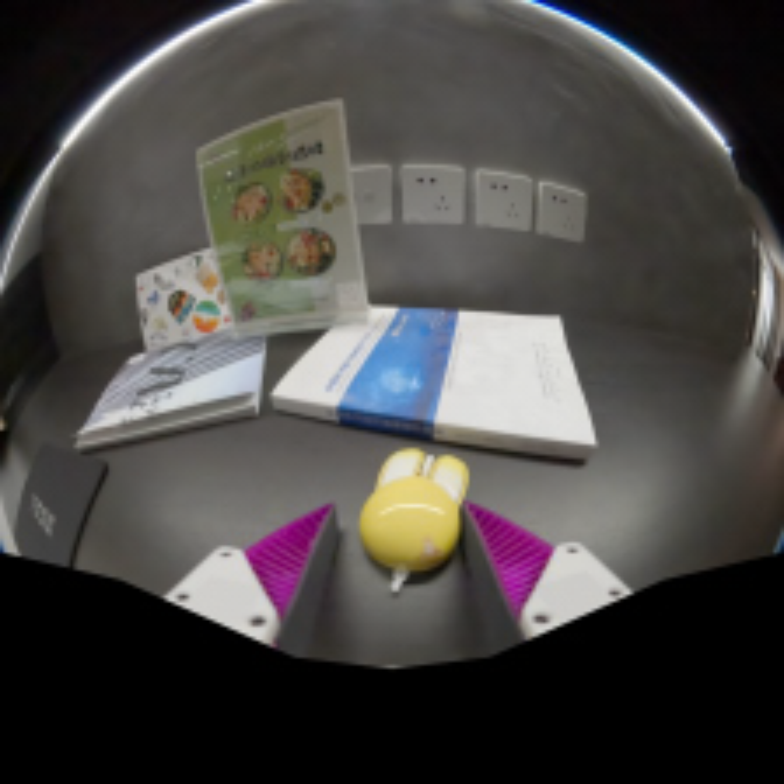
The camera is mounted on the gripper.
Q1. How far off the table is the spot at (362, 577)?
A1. 0.000 meters

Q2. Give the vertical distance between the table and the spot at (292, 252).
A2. 0.123 meters

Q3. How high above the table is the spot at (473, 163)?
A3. 0.242 meters

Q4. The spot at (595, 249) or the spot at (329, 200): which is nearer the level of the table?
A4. The spot at (595, 249)

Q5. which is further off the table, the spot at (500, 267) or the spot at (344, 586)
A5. The spot at (500, 267)

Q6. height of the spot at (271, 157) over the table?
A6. 0.260 meters

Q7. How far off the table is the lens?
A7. 0.188 meters

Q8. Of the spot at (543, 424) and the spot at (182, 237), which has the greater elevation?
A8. The spot at (182, 237)

